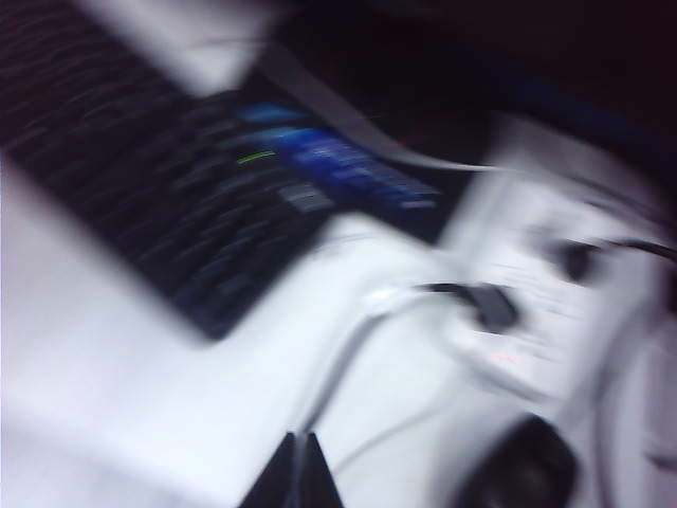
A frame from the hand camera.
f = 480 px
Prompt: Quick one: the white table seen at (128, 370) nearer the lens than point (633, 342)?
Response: yes

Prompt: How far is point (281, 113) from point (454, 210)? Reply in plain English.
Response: Point (281, 113) and point (454, 210) sit about 18.0 centimetres from each other.

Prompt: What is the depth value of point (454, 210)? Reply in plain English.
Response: From the viewpoint of this photo, point (454, 210) is 43.6 centimetres away.

